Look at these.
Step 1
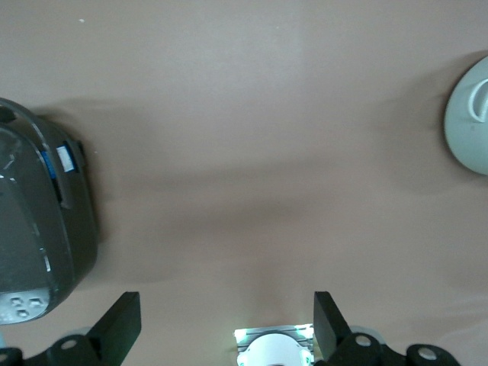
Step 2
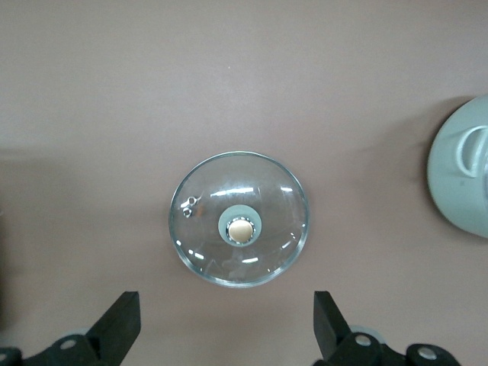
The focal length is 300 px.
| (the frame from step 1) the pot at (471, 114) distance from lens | 20.0 in |
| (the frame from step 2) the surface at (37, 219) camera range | 18.9 in |
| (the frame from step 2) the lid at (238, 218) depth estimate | 17.8 in |
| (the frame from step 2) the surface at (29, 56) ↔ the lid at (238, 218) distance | 15.9 in |
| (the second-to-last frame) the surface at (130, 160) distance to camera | 24.3 in |
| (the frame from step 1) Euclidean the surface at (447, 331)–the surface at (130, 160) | 34.4 in |
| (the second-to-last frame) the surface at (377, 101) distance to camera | 23.3 in |
